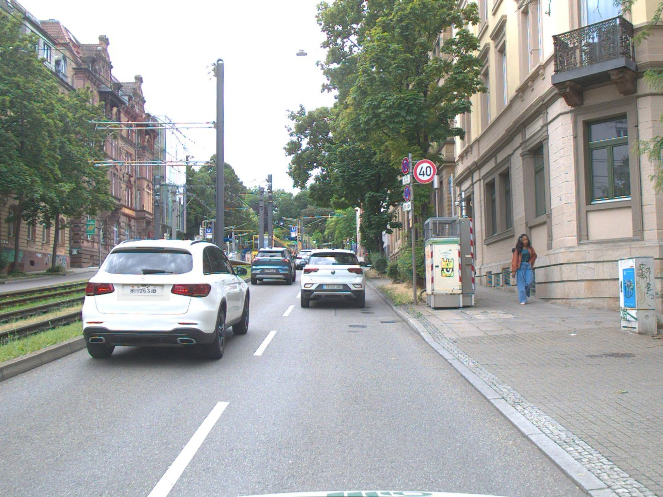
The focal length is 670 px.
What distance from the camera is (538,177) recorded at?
18.3 m

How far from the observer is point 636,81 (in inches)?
566

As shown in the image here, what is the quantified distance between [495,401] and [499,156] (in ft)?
52.3

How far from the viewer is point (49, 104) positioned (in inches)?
1587

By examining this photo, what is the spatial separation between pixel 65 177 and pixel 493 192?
96.1 ft

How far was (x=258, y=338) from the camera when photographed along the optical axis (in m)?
12.1

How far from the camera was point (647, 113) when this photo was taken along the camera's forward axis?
14.3 m

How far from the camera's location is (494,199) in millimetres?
23466

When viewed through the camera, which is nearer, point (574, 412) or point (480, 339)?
point (574, 412)

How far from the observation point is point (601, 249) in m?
14.4

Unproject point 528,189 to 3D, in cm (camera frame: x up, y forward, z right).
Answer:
(155, 1839, 546)

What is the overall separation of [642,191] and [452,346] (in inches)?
256

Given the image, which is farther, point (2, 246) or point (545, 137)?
point (2, 246)

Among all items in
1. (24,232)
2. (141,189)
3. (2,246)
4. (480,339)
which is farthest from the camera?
(141,189)

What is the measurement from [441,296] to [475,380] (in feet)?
26.7

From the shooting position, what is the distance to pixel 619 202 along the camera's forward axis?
48.9 feet

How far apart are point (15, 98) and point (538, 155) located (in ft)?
93.0

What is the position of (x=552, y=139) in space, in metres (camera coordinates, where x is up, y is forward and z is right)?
(2.57, 16.44, 5.46)

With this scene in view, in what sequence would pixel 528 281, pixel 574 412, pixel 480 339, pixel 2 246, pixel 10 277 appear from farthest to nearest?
pixel 2 246 → pixel 10 277 → pixel 528 281 → pixel 480 339 → pixel 574 412

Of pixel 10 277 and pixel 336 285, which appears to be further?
pixel 10 277

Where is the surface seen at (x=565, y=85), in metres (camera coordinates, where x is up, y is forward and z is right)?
(3.47, 14.85, 5.25)

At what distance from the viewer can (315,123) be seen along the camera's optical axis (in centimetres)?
3768

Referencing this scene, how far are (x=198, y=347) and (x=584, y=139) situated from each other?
35.4 ft
